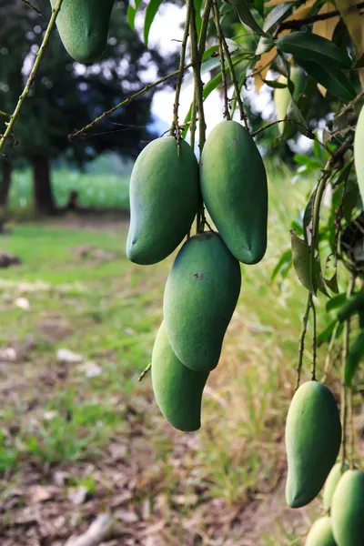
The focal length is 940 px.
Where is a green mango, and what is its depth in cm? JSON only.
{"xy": [235, 189], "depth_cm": 84.5}
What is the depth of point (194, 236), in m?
0.876
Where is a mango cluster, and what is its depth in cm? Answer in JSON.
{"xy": [200, 254], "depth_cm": 85.8}
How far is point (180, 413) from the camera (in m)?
0.917
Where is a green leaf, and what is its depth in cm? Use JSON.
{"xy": [314, 49], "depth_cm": 103.0}
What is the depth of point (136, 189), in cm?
87.7
